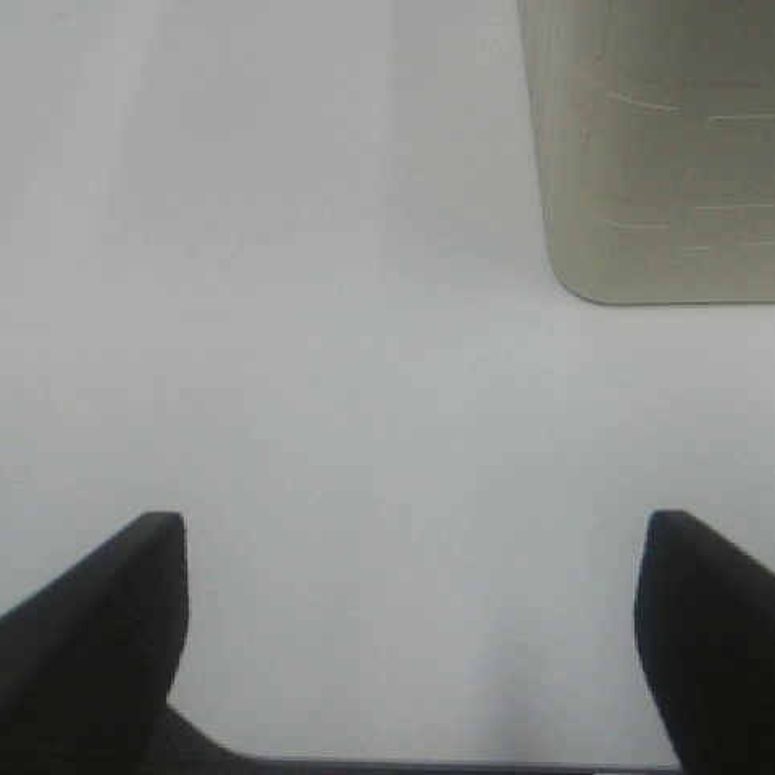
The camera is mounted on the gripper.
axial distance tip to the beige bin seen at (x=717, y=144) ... 21.6 cm
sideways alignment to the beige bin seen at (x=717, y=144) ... 12.1 cm to the right
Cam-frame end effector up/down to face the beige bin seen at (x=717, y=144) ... Up
